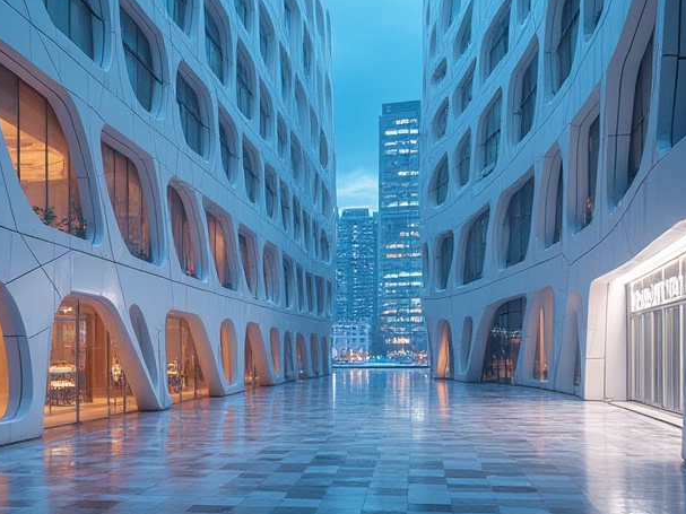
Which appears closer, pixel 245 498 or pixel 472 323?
pixel 245 498

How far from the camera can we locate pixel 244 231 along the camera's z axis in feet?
122

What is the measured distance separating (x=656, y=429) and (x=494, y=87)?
2384cm

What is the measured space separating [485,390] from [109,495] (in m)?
27.2

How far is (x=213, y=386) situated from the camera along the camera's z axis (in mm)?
30727

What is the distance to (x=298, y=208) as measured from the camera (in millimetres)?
52435

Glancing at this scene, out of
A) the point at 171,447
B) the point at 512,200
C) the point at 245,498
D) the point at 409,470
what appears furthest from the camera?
the point at 512,200

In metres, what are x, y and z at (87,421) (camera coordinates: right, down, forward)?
(-5.62, 3.64, 20.20)

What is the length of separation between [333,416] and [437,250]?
32.2m

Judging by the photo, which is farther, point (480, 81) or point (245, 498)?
point (480, 81)

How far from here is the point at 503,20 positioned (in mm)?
40001

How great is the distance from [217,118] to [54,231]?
1483 cm

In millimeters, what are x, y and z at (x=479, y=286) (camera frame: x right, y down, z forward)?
(6062, 1320, 43681)

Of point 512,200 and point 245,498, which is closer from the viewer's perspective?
point 245,498

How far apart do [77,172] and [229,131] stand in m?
15.4

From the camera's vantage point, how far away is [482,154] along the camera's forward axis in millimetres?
43823

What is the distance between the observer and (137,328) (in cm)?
2322

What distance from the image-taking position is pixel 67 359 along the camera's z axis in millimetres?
19753

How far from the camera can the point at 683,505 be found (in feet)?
32.9

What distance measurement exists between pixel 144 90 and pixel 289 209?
81.1ft

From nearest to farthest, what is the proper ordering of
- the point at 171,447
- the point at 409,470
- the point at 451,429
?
the point at 409,470
the point at 171,447
the point at 451,429

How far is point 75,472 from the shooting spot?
11971 mm

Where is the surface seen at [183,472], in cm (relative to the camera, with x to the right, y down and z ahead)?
(-207, 280, 1206)
